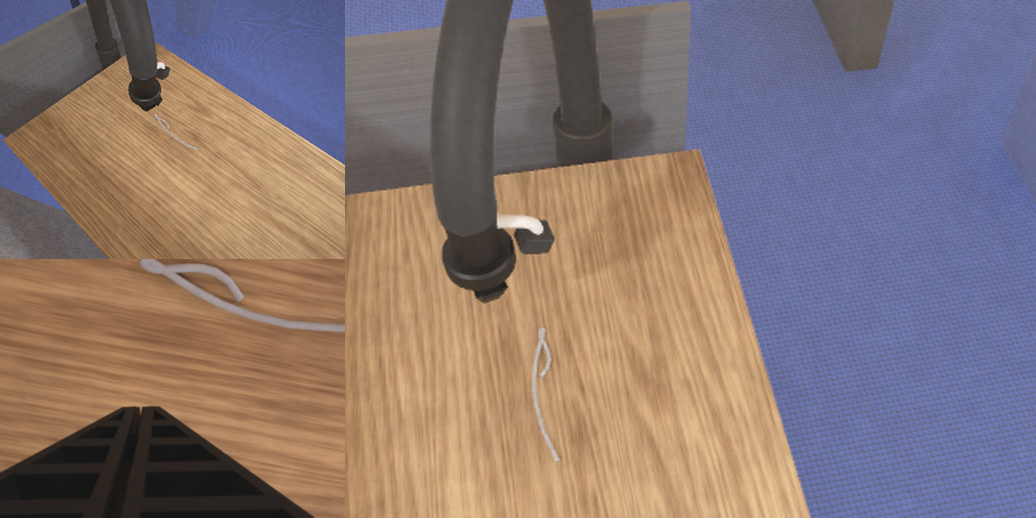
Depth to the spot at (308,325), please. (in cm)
19.6
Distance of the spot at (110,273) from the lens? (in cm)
18.9
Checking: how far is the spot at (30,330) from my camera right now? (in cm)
20.6
